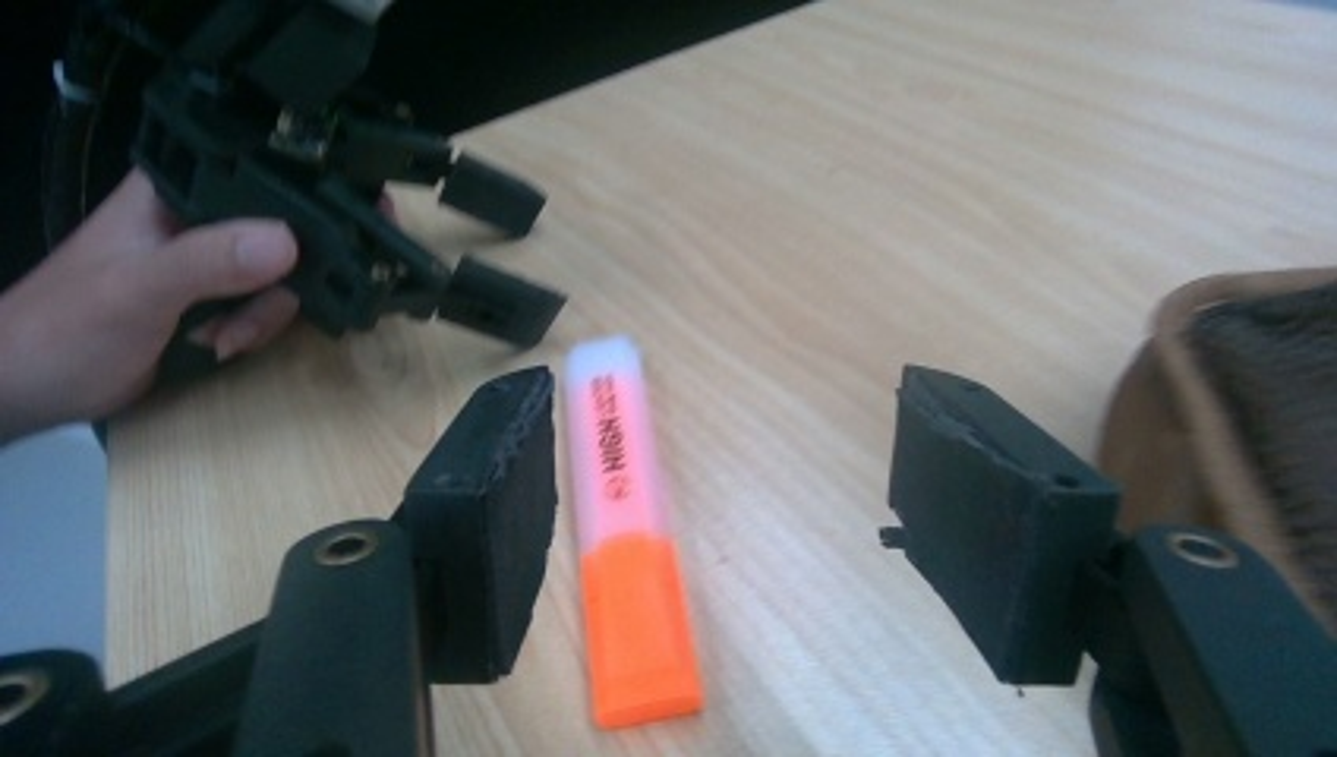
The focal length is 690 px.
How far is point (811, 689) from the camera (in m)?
0.155
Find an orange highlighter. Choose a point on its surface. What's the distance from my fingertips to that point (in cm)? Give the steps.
Where the fingertips would meet: at (721, 417), depth ≈ 11.2 cm
Orange highlighter: at (638, 629), depth ≈ 16.0 cm
Ahead = object depth − fingertip depth = 16.0 − 11.2 = 4.8 cm
Right of the fingertips ≈ -1.6 cm
Down from the fingertips ≈ 5.2 cm
Straight-line distance = √(ahead² + right² + down²) = √(4.8² + (-1.6)² + 5.2²) = 7.3 cm
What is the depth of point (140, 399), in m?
0.262
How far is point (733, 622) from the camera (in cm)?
16.9
